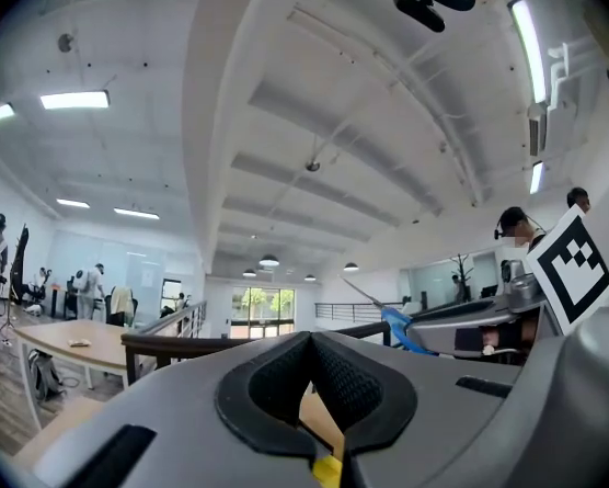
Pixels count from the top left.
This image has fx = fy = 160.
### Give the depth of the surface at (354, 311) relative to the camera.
Approximately 570 centimetres.

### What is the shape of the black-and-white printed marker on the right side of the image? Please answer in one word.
Square

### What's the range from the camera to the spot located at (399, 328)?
Estimated at 16 centimetres.

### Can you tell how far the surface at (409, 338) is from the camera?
The surface at (409, 338) sits about 15 centimetres away.

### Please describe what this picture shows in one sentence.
The picture shows a wide-angle view from a gripper with black-edged jaws in a bright, white-ceilinged indoor workspace, with several people, a wooden-topped table, railings and windows in the background.

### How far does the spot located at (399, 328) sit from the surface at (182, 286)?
Just about 592 centimetres.

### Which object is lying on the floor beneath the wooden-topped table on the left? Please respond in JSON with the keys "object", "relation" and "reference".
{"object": "backpack", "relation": "under", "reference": "table"}

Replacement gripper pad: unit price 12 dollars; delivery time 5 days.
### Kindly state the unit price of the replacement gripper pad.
The unit price of the replacement gripper pad is 12 dollars.

